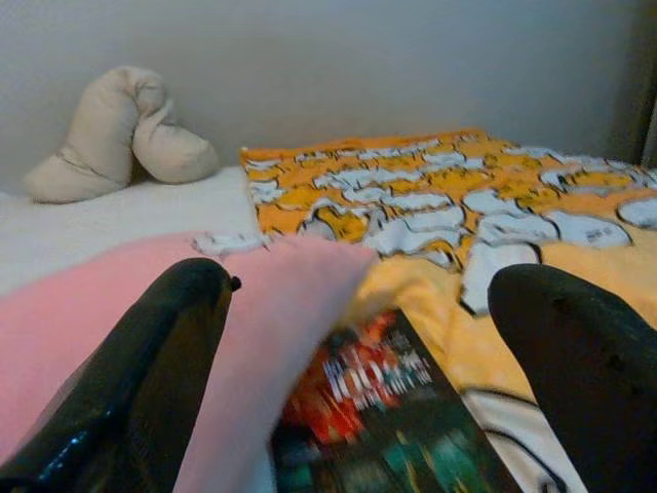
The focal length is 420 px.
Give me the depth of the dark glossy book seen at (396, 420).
0.300 m
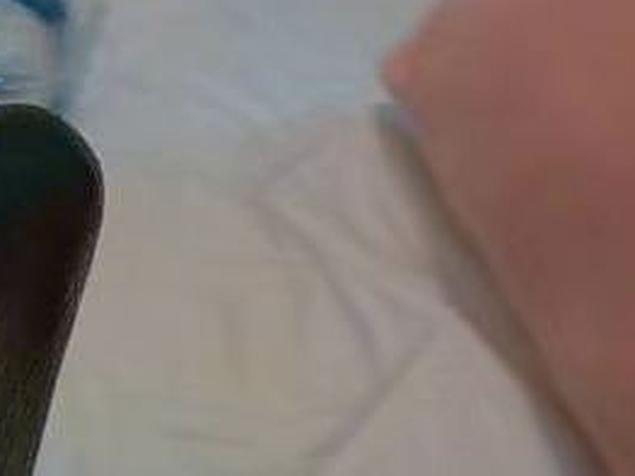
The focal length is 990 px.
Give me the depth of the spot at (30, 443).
0.090 m
